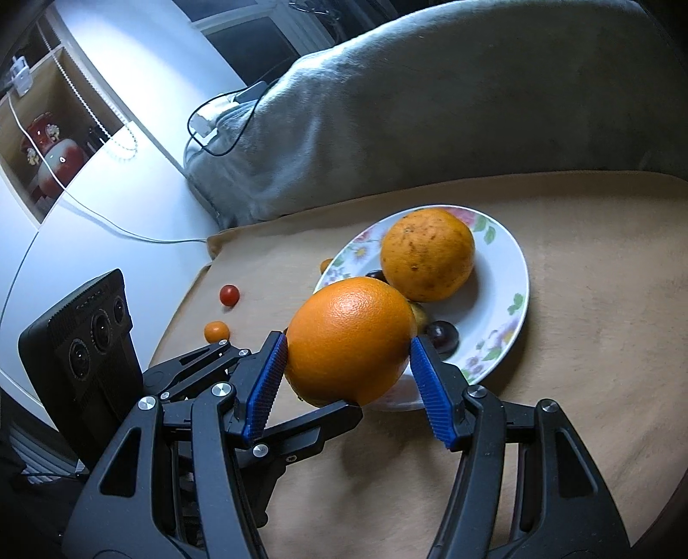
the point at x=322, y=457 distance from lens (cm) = 16.4
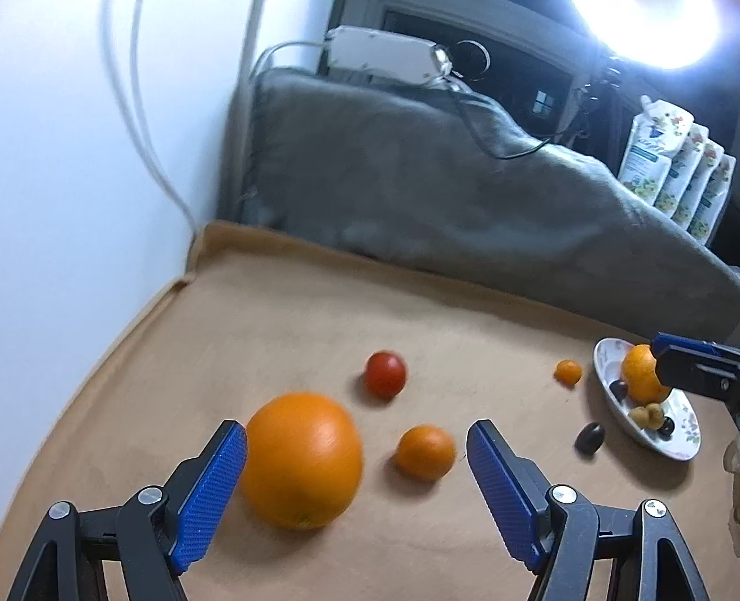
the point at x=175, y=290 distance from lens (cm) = 27.7
